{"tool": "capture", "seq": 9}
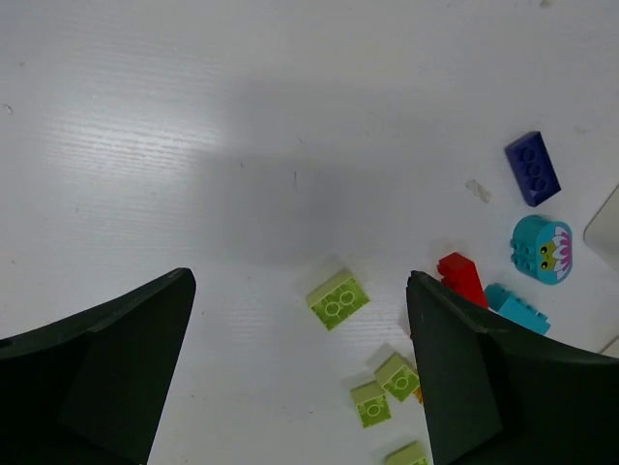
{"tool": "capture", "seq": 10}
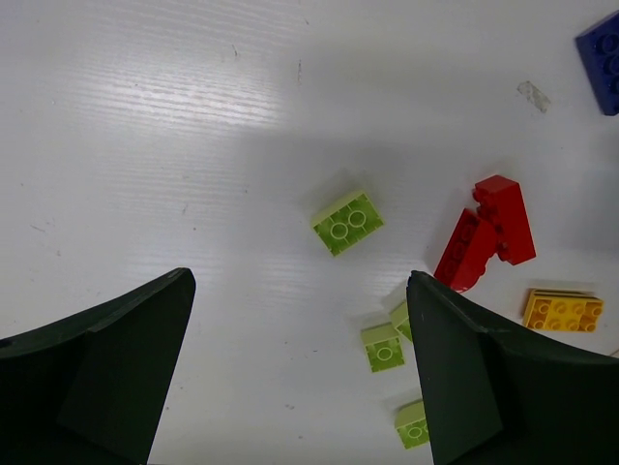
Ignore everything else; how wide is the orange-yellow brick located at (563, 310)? It measures about 3.6 centimetres.
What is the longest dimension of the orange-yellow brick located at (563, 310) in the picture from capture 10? Estimated 6.5 centimetres.
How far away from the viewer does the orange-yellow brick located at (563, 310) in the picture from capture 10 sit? Close to 32.1 centimetres.
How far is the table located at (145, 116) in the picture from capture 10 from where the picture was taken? I'd estimate 27.0 centimetres.
